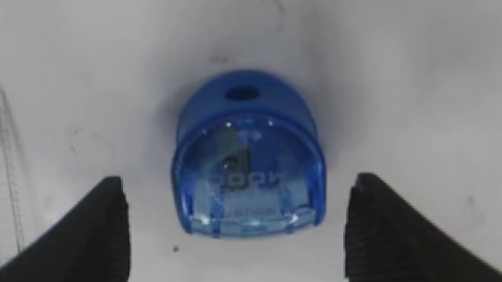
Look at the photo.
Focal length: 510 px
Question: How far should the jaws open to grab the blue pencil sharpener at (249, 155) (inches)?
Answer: 1.3 in

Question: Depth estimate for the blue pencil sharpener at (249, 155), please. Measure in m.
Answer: 0.113 m

